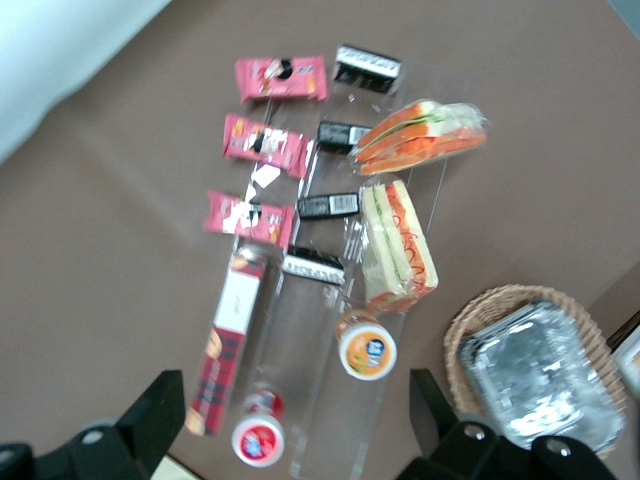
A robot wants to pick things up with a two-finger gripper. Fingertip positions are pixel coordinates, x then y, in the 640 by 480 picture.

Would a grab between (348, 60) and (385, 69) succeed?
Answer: No

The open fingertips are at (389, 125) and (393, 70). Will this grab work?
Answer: No

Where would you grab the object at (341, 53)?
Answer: [[355, 102], [377, 44]]

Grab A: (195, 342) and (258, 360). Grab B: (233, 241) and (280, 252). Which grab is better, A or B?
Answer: A

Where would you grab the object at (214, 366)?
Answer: [[207, 334], [253, 347]]

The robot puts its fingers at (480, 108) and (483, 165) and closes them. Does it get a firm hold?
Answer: No

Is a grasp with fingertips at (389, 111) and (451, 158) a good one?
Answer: No

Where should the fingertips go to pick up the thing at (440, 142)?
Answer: [[417, 94], [422, 175]]

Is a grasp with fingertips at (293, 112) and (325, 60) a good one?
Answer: No

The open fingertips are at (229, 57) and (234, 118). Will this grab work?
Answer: No

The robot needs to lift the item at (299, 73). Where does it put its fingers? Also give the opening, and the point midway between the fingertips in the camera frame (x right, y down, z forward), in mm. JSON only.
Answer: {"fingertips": [[285, 53], [285, 116]], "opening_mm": 89, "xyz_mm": [-56, -223, 550]}

